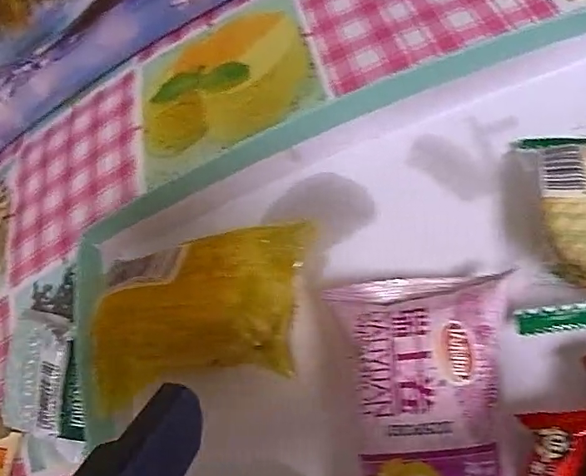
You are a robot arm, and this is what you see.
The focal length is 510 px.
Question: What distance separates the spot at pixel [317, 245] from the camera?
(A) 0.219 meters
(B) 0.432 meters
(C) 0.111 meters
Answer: (A) 0.219 meters

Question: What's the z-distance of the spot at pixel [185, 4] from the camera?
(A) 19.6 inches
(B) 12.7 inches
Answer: (B) 12.7 inches

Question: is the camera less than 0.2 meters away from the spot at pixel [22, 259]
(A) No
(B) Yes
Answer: (A) No

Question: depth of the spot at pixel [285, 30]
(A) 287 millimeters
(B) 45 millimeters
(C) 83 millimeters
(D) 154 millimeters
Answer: (A) 287 millimeters

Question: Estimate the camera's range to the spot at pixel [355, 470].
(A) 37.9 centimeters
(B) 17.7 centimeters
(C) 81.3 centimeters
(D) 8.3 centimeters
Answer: (B) 17.7 centimeters

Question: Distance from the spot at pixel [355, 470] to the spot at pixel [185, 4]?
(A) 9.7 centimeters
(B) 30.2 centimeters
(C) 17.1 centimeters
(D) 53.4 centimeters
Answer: (B) 30.2 centimeters

